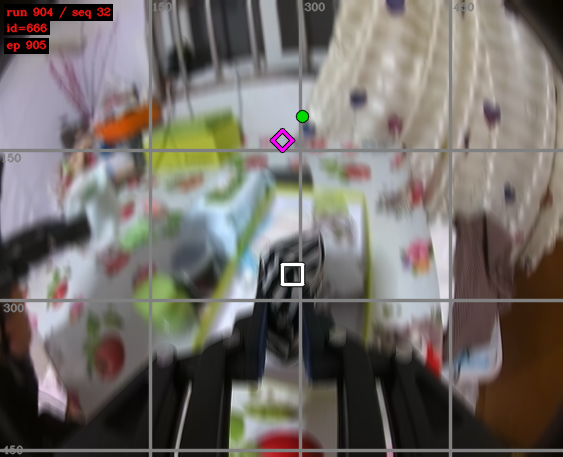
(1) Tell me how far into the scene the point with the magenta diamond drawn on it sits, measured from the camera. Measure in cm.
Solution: 60.5
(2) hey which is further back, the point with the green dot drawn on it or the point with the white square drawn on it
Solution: point with the green dot drawn on it
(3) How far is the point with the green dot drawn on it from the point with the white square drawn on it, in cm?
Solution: 55.4
